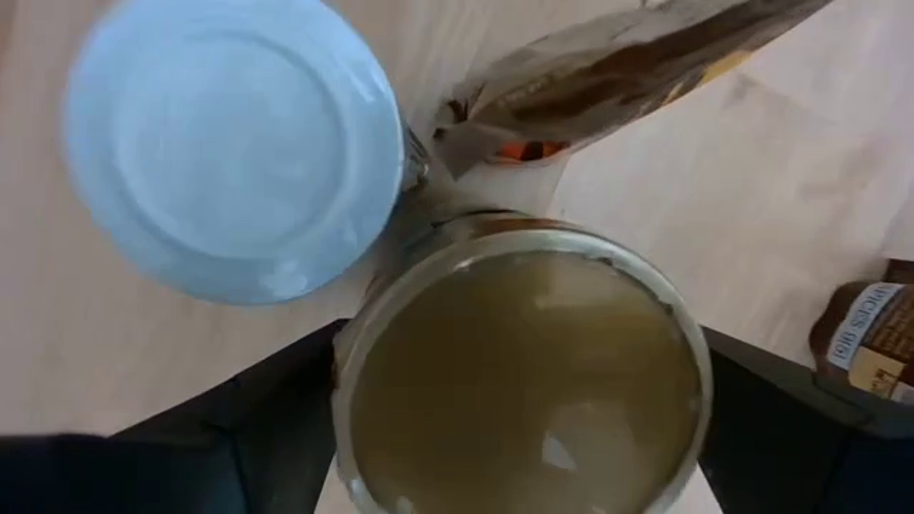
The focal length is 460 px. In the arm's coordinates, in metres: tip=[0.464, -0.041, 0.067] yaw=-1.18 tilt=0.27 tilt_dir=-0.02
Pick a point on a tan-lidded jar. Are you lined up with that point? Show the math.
Tan-lidded jar: pixel (521, 379)
Where the gripper would land: (505, 336)
Offset right in the picture: about -0.005 m (measured in the arm's xy plane; from this camera angle, the point appears right of the landing spot)
Offset up in the picture: about 0.005 m (measured in the arm's xy plane; from this camera angle, the point appears below the landing spot)
Picture right, in the arm's axes = (cos(yaw), sin(yaw)) = (cos(-1.18), sin(-1.18)) = (0.381, -0.925)
Picture up, in the arm's axes = (-sin(yaw), cos(yaw)) = (0.925, 0.381)
Move = offset right * picture right + offset up * picture up = -0.005 * (0.381, -0.925) + 0.005 * (0.925, 0.381) = (0.003, 0.007) m
Goal = tip + move = (0.464, -0.041) + (0.003, 0.007) = (0.467, -0.034) m
Length of the move = sqrt(0.003^2 + 0.007^2) = 0.008 m
Lined up (within 0.02 m)? 0.008 < 0.02, so yes
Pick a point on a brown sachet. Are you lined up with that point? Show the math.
Brown sachet: pixel (627, 64)
Where the gripper would land: (505, 336)
Offset right in the picture: about 0.009 m
Offset up in the picture: about 0.050 m
Picture right, in the arm's axes = (cos(yaw), sin(yaw)) = (cos(-1.18), sin(-1.18)) = (0.381, -0.925)
Picture up, in the arm's axes = (-sin(yaw), cos(yaw)) = (0.925, 0.381)
Move = offset right * picture right + offset up * picture up = 0.009 * (0.381, -0.925) + 0.050 * (0.925, 0.381) = (0.050, 0.011) m
Goal = tip + move = (0.464, -0.041) + (0.050, 0.011) = (0.514, -0.030) m
Length of the move = sqrt(0.050^2 + 0.011^2) = 0.051 m
Lined up (within 0.02 m)? 0.051 >= 0.02, so no
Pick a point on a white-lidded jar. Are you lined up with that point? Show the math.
White-lidded jar: pixel (233, 147)
Where the gripper would land: (505, 336)
Offset right in the picture: about -0.045 m
Offset up in the picture: about 0.039 m
Picture right, in the arm's axes = (cos(yaw), sin(yaw)) = (cos(-1.18), sin(-1.18)) = (0.381, -0.925)
Picture up, in the arm's axes = (-sin(yaw), cos(yaw)) = (0.925, 0.381)
Move = offset right * picture right + offset up * picture up = -0.045 * (0.381, -0.925) + 0.039 * (0.925, 0.381) = (0.019, 0.056) m
Goal = tip + move = (0.464, -0.041) + (0.019, 0.056) = (0.483, 0.015) m
Length of the move = sqrt(0.019^2 + 0.056^2) = 0.059 m
Lined up (within 0.02 m)? 0.059 >= 0.02, so no
